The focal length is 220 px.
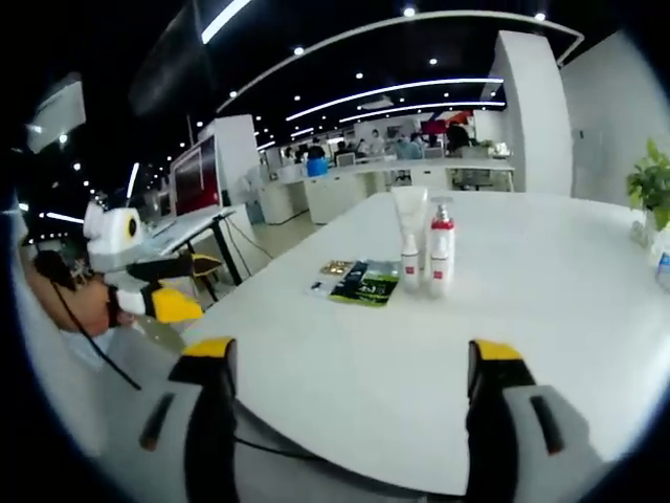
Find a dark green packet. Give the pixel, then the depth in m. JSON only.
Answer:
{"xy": [365, 283], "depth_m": 0.438}

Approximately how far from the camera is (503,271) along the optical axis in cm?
37.0

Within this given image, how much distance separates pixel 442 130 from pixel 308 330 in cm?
519.7

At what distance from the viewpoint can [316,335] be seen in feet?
1.080

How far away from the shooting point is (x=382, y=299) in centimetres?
38.4

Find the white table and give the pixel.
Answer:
(544, 314)

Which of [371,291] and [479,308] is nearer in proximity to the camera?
[479,308]

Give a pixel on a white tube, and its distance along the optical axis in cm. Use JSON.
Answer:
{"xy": [409, 239], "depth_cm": 34.8}

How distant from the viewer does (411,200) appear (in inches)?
13.67

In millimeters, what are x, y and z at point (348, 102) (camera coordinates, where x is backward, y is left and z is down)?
(-4885, 28, -3764)

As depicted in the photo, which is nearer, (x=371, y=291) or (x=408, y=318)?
(x=408, y=318)

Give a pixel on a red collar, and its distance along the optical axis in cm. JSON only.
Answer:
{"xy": [444, 224], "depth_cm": 32.6}

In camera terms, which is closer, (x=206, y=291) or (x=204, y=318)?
(x=204, y=318)

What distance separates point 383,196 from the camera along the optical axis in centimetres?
113.6

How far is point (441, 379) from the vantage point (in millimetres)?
214

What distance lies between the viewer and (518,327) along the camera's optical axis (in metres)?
0.242

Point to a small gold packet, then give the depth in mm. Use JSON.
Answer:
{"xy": [337, 268], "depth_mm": 520}

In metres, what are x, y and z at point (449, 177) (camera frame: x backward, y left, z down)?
(-2.438, -1.248, -0.845)

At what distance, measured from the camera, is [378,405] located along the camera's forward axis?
20.4 centimetres

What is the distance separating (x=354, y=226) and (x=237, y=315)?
0.501 m

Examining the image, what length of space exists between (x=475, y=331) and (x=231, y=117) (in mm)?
5341

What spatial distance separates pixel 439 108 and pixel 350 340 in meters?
6.349
